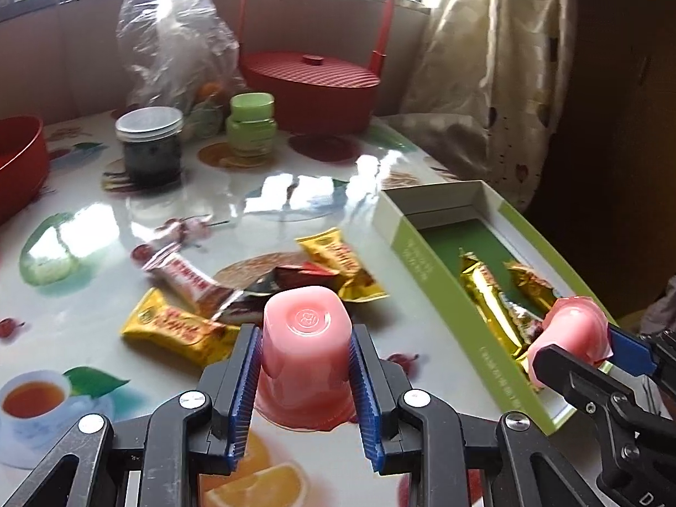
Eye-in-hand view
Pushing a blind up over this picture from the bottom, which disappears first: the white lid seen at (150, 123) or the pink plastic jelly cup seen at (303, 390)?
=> the pink plastic jelly cup
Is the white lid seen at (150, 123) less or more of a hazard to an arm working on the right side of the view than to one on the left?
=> less
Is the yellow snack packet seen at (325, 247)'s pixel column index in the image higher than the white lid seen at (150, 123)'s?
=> yes
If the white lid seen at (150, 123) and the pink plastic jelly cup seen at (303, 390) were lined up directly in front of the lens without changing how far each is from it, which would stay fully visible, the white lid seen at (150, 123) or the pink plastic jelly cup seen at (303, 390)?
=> the pink plastic jelly cup
